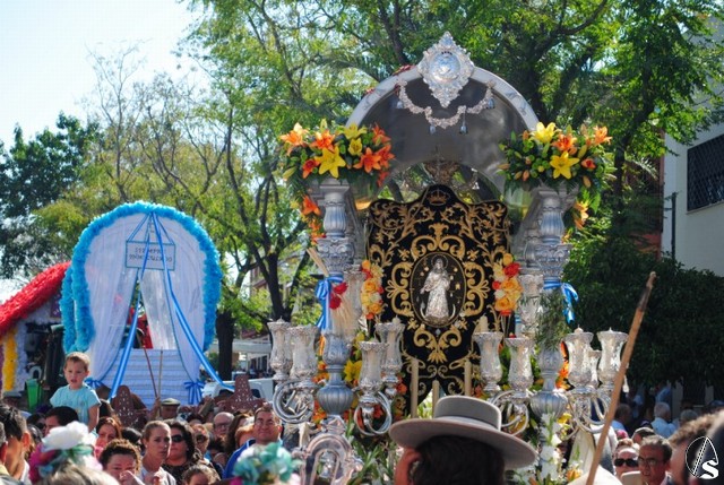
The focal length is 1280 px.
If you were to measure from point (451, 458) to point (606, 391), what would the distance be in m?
5.85

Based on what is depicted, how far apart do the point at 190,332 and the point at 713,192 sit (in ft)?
35.3

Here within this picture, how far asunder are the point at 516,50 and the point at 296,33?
6.07 meters

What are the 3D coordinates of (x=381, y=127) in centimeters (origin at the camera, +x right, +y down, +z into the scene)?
(18, -106, 1181)

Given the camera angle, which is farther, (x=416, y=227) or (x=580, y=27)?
(x=580, y=27)

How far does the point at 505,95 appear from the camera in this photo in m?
11.0

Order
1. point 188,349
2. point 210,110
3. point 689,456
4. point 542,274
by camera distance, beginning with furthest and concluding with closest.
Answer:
point 210,110 > point 188,349 > point 542,274 > point 689,456

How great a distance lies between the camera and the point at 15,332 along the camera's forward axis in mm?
26094

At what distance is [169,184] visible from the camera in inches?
1400

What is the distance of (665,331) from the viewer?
21453mm

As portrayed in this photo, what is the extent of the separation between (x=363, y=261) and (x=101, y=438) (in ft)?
9.35

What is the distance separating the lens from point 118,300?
21.3 metres

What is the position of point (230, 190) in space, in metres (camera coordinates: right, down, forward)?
(-3.51, -1.38, 34.16)

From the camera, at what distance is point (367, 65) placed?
79.9ft

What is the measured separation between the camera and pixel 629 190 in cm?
2405

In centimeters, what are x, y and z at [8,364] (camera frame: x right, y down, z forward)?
(-716, 247, 2600)

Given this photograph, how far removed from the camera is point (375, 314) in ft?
36.8

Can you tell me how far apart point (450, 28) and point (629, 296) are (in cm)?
552

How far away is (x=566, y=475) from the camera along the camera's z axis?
1000 cm

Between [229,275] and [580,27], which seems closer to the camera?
[580,27]

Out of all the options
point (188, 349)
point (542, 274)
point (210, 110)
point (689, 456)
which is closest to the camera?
point (689, 456)

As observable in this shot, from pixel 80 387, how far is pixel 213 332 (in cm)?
1148

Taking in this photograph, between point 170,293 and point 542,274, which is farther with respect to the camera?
point 170,293
